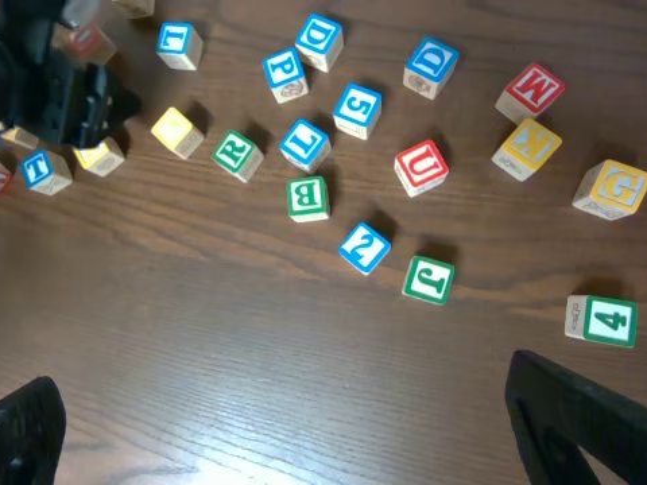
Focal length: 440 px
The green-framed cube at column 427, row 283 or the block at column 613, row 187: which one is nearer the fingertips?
The green-framed cube sits closer.
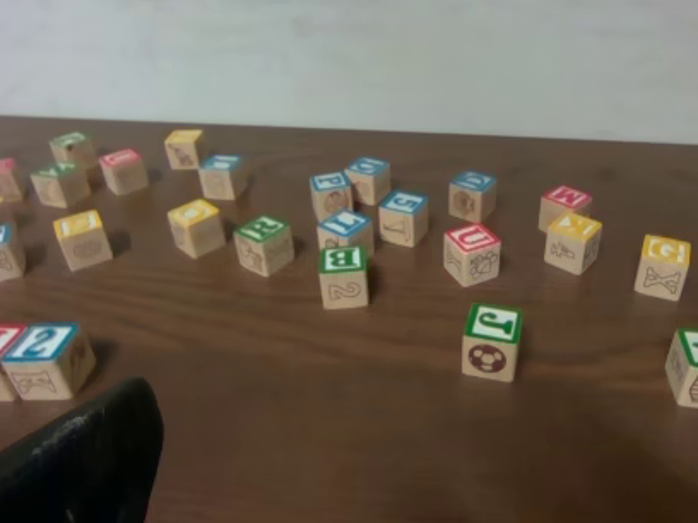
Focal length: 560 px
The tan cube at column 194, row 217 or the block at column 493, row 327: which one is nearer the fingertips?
The block sits closer.
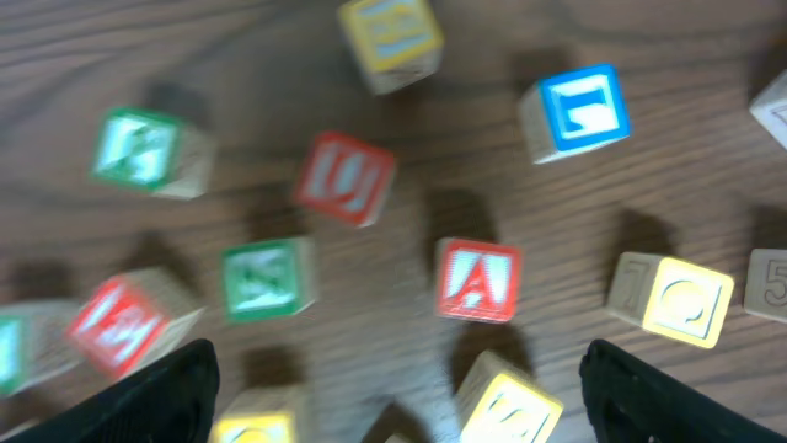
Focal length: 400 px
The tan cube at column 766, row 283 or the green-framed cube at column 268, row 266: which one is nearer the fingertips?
The green-framed cube sits closer.
